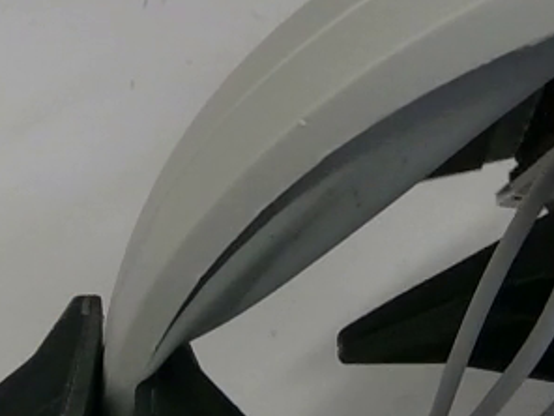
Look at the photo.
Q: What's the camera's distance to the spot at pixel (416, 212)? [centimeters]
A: 51.5 cm
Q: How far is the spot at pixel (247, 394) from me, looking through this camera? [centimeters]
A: 43.1 cm
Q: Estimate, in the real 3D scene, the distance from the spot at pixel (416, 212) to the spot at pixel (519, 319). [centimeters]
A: 32.7 cm
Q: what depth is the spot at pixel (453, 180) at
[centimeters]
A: 53.4 cm
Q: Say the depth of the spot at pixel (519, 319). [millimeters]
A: 191 mm
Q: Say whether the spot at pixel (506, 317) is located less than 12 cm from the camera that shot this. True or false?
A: false
